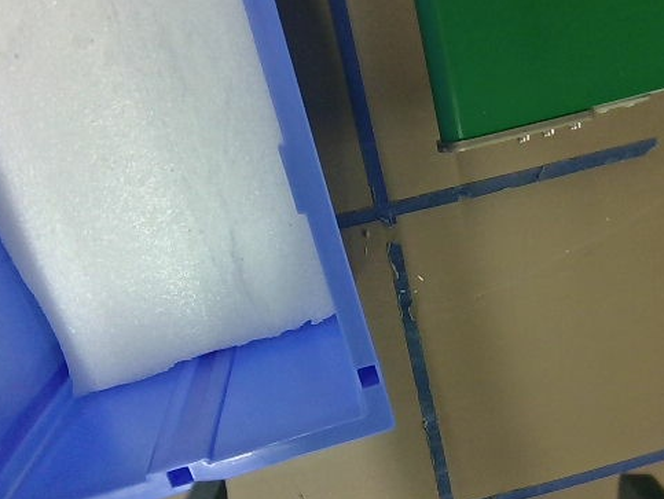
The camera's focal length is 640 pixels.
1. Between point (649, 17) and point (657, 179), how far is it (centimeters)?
~13.0 cm
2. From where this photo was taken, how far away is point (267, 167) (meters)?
~0.361 m
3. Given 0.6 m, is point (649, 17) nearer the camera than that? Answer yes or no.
yes
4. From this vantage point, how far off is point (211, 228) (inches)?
~14.5 in
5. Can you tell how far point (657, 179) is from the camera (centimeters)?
~40.9 cm
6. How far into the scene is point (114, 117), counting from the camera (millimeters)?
~349 mm
